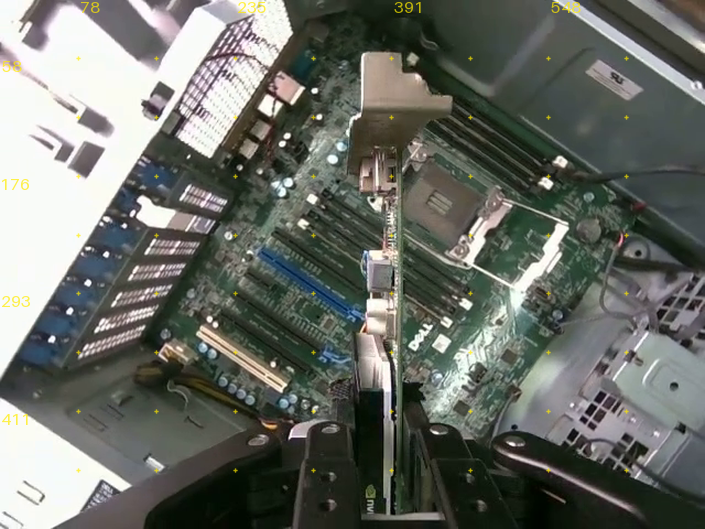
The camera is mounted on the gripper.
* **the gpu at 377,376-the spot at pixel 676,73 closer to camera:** gpu at 377,376
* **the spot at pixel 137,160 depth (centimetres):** 21.4
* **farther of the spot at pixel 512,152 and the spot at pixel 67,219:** spot at pixel 512,152
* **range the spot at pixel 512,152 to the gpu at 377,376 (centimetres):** 27.6
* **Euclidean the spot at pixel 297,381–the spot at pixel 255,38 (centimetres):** 25.9
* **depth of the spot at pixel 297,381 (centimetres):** 36.6
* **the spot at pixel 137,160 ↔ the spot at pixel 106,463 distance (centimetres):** 16.1
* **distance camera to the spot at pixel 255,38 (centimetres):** 27.3
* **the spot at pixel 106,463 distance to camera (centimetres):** 22.9
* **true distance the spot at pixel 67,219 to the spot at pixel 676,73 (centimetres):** 30.9
